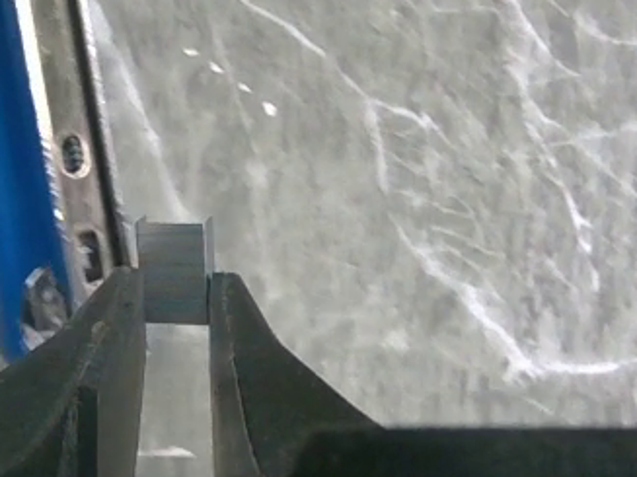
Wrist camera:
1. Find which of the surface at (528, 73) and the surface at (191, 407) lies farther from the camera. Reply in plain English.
The surface at (528, 73) is farther.
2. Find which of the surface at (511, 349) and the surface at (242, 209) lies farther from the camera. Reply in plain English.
The surface at (511, 349) is farther.
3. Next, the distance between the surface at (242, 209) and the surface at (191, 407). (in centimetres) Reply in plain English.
5.8 centimetres or so.
